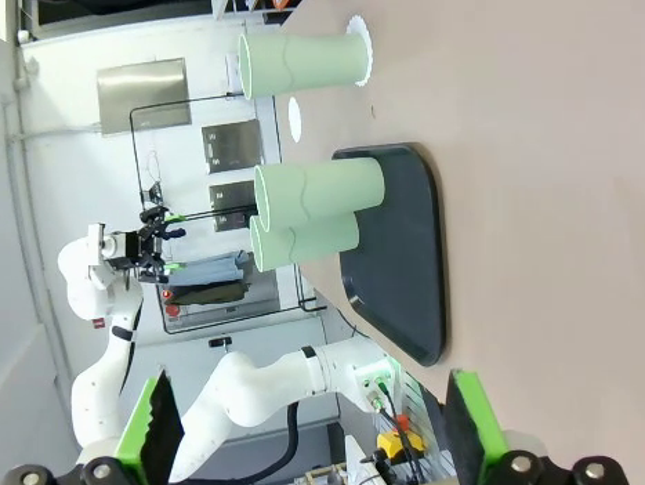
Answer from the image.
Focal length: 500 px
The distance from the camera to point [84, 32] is three thousand seven hundred seventy-one millimetres.
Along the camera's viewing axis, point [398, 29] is five hundred thirty-two millimetres out.
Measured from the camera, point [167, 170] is four thousand one hundred forty-two millimetres away.
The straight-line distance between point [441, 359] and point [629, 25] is four hundred twenty-seven millimetres.
